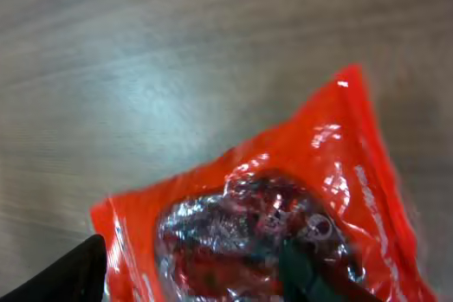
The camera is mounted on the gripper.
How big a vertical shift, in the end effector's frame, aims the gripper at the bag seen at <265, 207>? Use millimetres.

Up by 2mm.

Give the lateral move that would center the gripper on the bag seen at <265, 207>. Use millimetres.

Right by 29mm.

